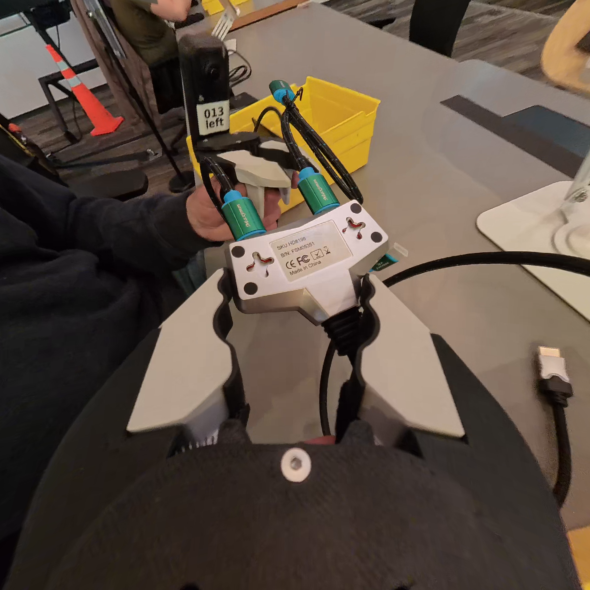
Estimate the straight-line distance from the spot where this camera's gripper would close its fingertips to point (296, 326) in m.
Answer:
0.187

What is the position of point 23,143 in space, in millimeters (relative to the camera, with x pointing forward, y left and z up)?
(1223, 1340, 748)

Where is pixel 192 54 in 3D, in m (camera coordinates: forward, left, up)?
(0.222, 0.092, 0.216)

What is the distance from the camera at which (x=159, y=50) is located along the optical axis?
5.233ft

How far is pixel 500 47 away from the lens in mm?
2052

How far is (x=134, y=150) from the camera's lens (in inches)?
96.54

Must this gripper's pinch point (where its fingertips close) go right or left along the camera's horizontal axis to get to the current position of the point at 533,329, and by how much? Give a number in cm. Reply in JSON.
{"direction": "right", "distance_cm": 26.2}

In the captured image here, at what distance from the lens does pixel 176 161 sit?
214.4 cm

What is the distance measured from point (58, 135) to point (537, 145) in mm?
4569

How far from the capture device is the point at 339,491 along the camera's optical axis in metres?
0.046

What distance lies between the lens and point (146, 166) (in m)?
2.233

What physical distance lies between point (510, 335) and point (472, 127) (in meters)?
0.434

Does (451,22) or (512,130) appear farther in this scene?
(451,22)

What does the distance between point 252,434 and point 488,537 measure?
0.269m

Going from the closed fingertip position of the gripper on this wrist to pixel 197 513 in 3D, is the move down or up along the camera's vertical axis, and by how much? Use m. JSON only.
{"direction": "down", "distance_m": 0.053}

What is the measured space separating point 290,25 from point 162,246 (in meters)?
1.431

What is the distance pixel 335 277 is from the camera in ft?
0.432

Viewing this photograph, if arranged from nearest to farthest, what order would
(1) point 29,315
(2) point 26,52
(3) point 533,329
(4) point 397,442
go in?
1. (4) point 397,442
2. (1) point 29,315
3. (3) point 533,329
4. (2) point 26,52

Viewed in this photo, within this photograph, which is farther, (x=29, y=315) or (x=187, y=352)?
(x=29, y=315)

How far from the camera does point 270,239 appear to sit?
0.444ft

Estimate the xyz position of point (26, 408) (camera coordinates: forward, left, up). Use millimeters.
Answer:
(196, 213, -90)

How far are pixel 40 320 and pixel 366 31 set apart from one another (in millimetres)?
1290

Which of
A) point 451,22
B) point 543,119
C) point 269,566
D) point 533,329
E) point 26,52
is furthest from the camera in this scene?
point 26,52

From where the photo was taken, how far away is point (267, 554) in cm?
3.9

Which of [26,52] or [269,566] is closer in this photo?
[269,566]

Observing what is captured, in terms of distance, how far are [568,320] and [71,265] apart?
22.18 inches

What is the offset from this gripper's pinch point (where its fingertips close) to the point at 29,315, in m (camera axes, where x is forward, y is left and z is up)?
(0.070, 0.239, -0.033)
